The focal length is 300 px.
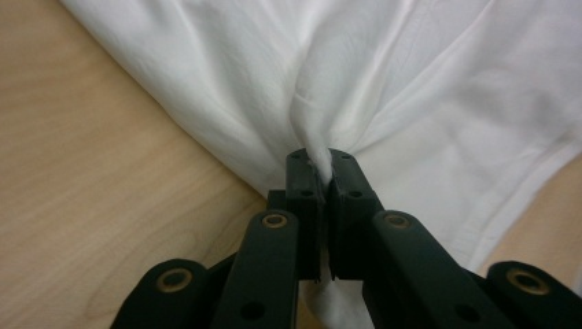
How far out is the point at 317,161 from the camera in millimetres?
98

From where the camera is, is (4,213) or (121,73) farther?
(121,73)

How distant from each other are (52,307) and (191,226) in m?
0.052

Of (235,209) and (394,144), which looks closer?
(235,209)

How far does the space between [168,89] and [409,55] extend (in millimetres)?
136

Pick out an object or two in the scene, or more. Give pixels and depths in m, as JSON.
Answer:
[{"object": "white cloth", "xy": [385, 89], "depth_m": 0.164}]

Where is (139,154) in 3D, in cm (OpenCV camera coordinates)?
(-7.0, -0.5, 13.8)

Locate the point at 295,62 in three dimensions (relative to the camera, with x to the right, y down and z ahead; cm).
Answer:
(0.2, -4.9, 14.3)

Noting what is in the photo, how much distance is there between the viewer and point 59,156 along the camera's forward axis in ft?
0.433

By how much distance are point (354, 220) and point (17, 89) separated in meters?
0.174

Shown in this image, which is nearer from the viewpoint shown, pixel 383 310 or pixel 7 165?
pixel 383 310

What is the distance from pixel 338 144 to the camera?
13.2 centimetres

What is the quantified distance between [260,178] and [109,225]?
0.208 ft

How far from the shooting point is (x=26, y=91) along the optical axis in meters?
0.146

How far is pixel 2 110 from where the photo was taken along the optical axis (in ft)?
0.458

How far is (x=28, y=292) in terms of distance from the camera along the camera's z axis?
0.342ft

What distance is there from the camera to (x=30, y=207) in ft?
0.391

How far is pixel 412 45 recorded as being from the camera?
0.177 meters
